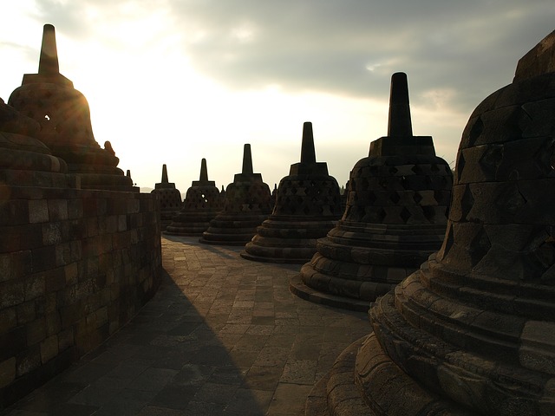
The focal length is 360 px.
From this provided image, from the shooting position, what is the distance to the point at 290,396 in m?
3.33

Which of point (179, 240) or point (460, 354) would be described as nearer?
point (460, 354)

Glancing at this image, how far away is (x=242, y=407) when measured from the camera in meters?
3.17

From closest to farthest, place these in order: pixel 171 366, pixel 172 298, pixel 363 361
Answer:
pixel 363 361, pixel 171 366, pixel 172 298

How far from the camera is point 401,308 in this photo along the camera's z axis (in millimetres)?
2721

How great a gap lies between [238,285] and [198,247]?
668 cm

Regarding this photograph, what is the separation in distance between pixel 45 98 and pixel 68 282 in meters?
4.88

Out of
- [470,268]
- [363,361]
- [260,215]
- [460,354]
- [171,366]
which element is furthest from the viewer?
[260,215]

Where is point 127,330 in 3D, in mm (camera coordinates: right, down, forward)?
(-2137, 1753, 5168)

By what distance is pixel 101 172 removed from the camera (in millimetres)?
7410

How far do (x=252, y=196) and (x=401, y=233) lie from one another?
385 inches

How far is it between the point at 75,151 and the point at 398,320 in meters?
6.93

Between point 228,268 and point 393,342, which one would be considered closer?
point 393,342

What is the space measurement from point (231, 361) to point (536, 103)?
12.1ft

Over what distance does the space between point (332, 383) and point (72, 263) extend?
10.5ft

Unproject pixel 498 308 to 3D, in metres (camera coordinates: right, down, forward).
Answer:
(1.28, 0.58, 2.09)

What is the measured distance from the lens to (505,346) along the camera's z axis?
191cm

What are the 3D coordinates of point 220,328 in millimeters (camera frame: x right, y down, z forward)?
(-810, 1725, 5156)

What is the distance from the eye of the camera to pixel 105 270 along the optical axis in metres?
4.96

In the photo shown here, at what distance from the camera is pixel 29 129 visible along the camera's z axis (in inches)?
182

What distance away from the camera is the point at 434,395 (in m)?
2.13

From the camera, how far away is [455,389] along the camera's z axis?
1.96 metres

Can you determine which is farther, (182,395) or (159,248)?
(159,248)
